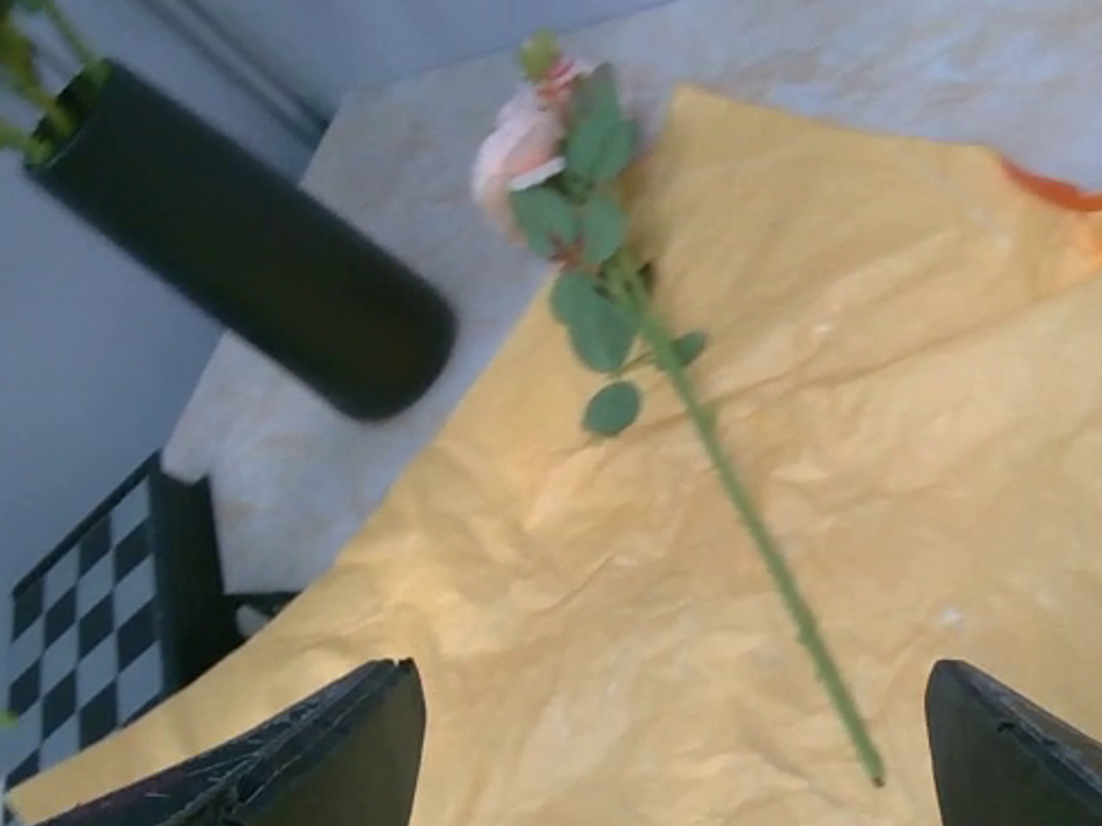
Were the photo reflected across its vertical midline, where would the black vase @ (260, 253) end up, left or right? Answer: Right.
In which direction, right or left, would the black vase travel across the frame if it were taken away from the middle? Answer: Left.
